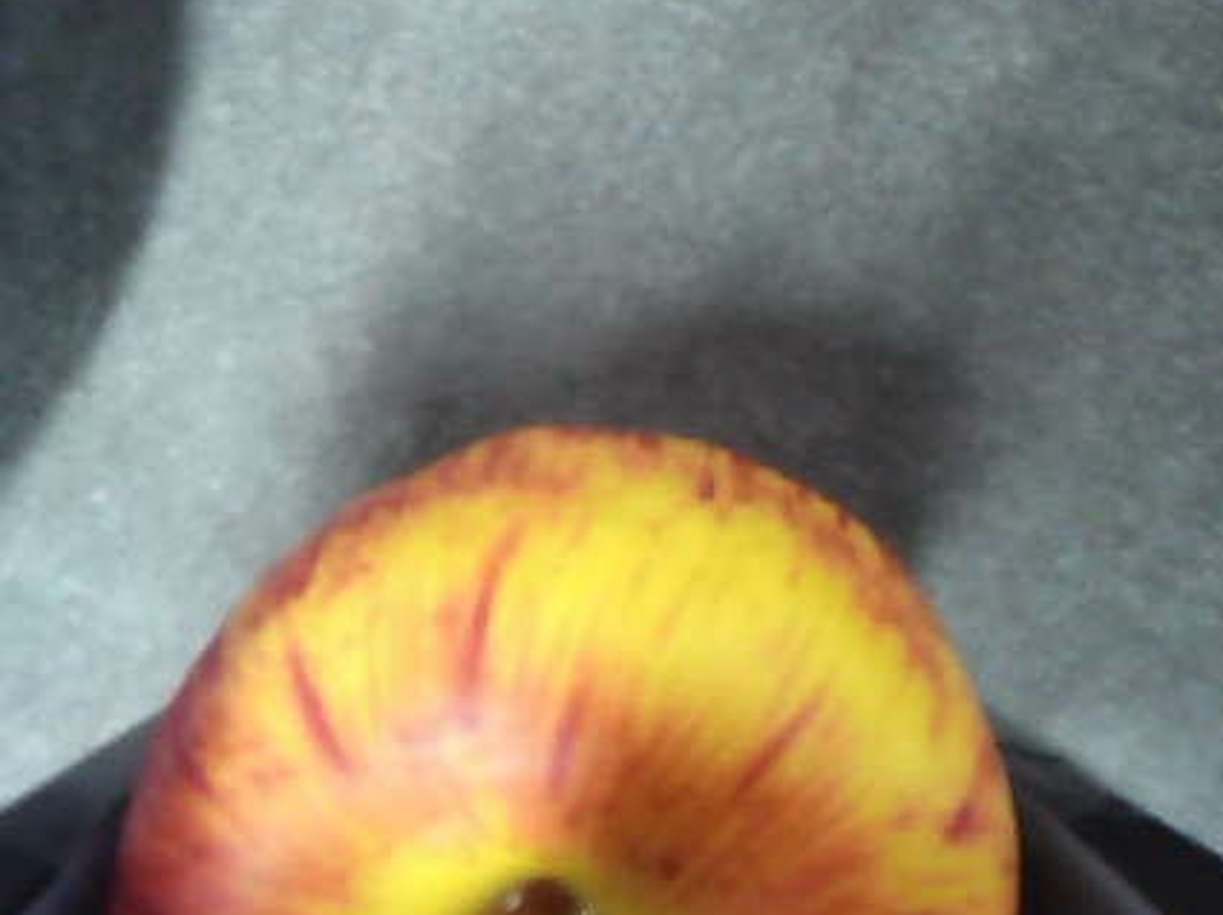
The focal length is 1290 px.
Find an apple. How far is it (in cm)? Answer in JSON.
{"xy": [594, 740], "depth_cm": 8.1}
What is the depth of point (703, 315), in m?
0.138
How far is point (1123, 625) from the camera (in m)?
0.142
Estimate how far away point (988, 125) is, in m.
0.133
